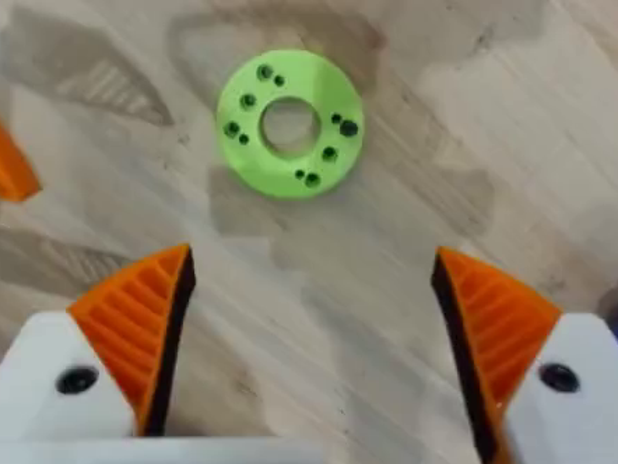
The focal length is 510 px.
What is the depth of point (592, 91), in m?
0.31
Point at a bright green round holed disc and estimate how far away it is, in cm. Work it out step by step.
Location: (287, 74)
Edges: (290, 51), (290, 197)
Size in pixels = 197 - 51 = 146 px
True size ≈ 8.6 cm
Depth = focal length * true size / size in pixels = 510 * 8.6 / 146 = 30.0 cm
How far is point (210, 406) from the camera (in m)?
0.41
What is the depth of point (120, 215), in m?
0.35
